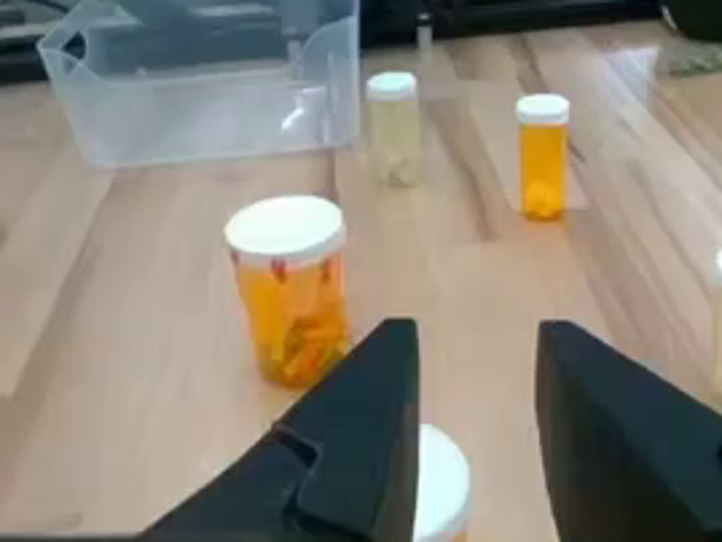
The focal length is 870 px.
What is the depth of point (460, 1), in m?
0.763
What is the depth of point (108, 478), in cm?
31.3
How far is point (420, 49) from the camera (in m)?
0.713
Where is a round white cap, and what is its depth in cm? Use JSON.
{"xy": [444, 468], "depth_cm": 21.8}
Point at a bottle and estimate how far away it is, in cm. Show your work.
Pixel: (546, 108)
Opposite edges: (544, 95), (544, 218)
Span in the image = 218 − 95 = 123 px
Physical span ≈ 6.5 cm
Distance = focal length × physical span / span in the image = 870 × 6.5 / 123 = 46.0 cm
